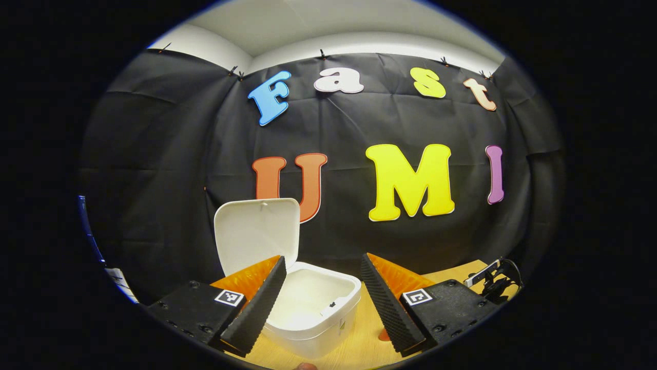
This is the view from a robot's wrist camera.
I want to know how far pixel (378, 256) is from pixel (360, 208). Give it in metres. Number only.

0.225

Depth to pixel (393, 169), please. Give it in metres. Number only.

0.552

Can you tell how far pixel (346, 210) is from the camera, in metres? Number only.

0.571

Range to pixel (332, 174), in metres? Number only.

0.586

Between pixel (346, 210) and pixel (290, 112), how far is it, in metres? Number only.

0.538

